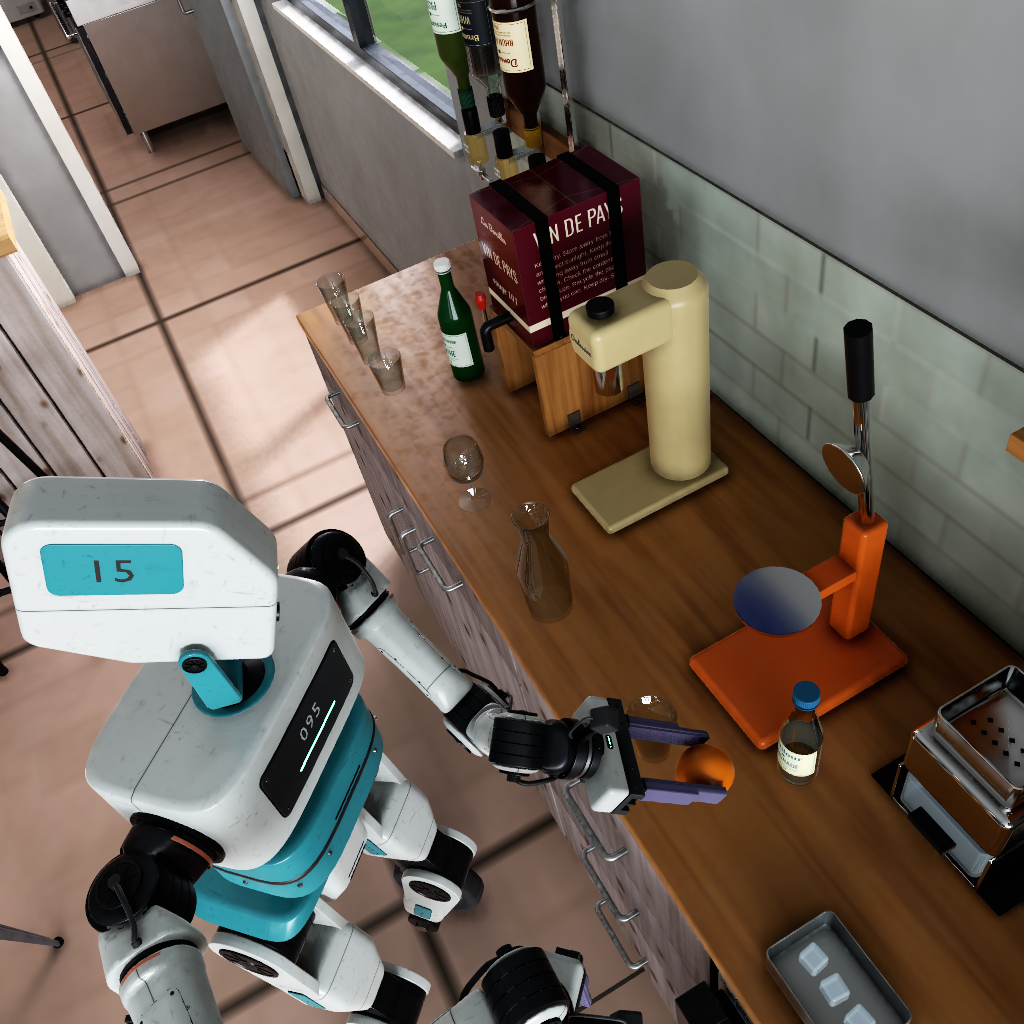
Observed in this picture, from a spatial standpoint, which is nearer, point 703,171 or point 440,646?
point 703,171

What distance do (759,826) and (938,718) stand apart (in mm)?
301

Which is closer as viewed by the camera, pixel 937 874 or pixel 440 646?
pixel 937 874

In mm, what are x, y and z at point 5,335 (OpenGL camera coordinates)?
(-1531, 533, -2779)

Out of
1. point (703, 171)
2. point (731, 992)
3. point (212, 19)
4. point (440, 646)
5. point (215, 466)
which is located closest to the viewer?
point (731, 992)

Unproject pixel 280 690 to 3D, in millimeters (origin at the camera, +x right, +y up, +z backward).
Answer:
(-271, -209, -1077)

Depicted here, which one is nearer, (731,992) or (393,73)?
(731,992)

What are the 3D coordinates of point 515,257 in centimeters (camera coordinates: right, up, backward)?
(0.6, 43.2, -155.9)

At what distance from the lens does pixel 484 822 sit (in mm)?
2289

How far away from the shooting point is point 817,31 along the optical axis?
3.837 feet

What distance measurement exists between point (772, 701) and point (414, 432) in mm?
935

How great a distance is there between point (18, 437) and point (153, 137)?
343.4cm

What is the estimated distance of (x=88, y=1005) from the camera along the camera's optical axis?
7.040 ft

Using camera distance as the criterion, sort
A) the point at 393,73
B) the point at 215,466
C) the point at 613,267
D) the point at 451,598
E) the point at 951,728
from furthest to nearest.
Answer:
the point at 215,466 > the point at 393,73 > the point at 451,598 > the point at 613,267 > the point at 951,728

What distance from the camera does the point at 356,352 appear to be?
7.058 ft

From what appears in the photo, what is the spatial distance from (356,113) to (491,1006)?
3309 millimetres

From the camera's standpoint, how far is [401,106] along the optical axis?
9.260ft

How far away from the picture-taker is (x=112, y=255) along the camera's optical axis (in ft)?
14.523

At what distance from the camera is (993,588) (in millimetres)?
1339

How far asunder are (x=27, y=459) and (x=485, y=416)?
63.95 inches

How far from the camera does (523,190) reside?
1608 millimetres

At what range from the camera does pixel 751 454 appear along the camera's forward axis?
171.6 cm

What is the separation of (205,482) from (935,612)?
110.1 cm
